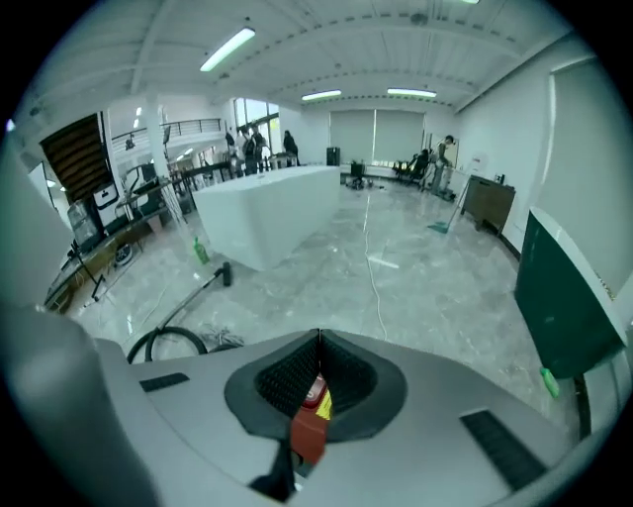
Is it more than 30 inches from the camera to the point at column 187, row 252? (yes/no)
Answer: Yes
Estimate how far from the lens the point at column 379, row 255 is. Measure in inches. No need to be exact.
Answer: 47
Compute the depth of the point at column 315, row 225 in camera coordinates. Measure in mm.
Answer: 1526
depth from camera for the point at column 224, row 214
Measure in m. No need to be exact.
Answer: 0.92
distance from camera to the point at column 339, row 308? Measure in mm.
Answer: 817
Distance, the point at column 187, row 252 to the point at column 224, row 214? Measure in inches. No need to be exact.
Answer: 39
